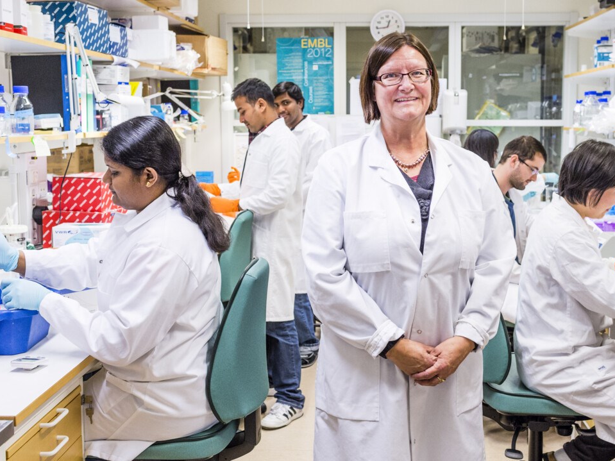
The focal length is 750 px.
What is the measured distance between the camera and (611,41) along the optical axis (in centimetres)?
449

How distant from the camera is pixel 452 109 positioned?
17.9ft

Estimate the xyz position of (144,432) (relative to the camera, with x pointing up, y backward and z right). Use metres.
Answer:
(-0.50, -1.88, -0.40)

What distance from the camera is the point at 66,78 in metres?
3.16

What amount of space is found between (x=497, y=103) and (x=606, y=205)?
382 cm

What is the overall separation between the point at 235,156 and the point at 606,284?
4221 mm

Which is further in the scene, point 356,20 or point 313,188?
point 356,20

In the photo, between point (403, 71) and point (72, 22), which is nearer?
point (403, 71)

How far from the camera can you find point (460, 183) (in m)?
1.83

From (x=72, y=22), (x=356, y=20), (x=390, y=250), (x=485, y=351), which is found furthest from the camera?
(x=356, y=20)

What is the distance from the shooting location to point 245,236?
10.8 ft

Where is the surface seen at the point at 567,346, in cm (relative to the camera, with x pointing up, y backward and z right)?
(-34, -216, 76)

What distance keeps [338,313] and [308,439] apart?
1.56m

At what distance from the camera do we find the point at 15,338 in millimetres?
1818

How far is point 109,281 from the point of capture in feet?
6.28

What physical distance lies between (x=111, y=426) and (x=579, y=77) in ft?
14.8

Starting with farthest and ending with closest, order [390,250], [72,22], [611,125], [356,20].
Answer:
[356,20], [611,125], [72,22], [390,250]

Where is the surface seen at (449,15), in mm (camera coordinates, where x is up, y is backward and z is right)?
(1684, -5826, 1107)

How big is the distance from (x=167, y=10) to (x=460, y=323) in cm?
343

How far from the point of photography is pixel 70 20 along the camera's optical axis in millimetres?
3249

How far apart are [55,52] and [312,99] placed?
3.01 metres

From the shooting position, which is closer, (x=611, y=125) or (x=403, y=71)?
(x=403, y=71)

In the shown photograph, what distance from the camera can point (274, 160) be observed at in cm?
355
